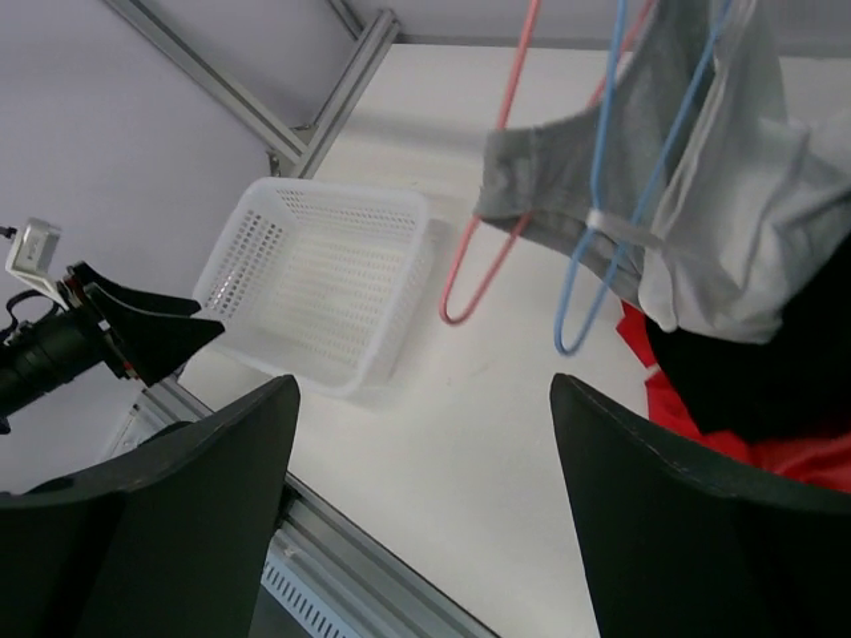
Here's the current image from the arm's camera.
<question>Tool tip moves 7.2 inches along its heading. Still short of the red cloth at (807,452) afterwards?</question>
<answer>Nope</answer>
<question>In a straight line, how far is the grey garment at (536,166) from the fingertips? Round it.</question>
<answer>Roughly 7 inches</answer>
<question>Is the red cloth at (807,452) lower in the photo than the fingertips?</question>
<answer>Yep</answer>
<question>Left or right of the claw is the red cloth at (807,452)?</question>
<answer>Right</answer>
